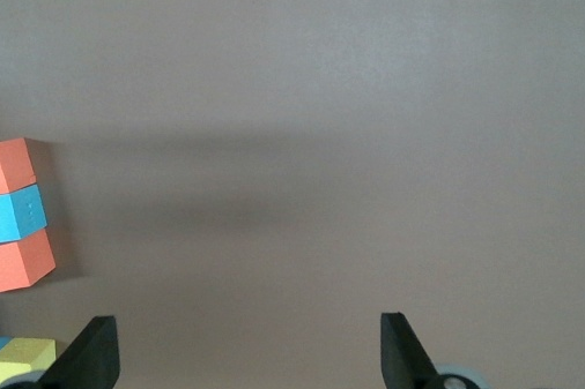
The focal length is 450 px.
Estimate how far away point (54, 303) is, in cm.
62.0
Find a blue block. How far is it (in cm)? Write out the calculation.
Position in the image: (6, 217)
Edge pixels: (1, 196), (11, 241)
Size in the image = √((11 - 1)² + (241 - 196)²) = 46 px
Physical size ≈ 5.7 cm
Distance from the camera = focal length × physical size / size in the image = 450 × 5.7 / 46 = 55.8 cm
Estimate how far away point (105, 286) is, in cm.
61.2
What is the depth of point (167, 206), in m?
0.59
